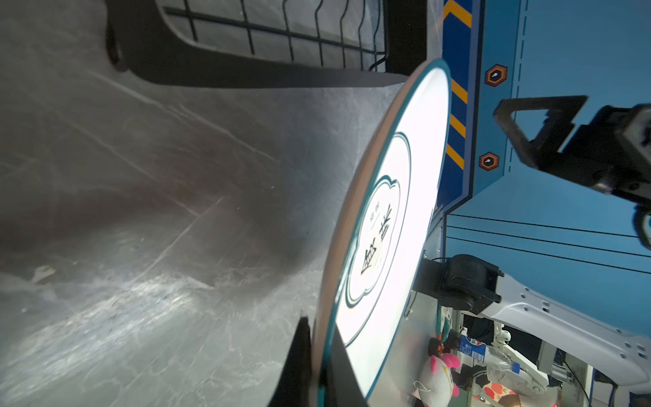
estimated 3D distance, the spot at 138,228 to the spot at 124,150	4.1 cm
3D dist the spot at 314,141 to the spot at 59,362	21.7 cm
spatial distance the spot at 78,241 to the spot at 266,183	11.5 cm
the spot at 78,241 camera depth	11.2 cm
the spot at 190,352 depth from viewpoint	15.9 cm
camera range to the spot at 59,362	11.1 cm
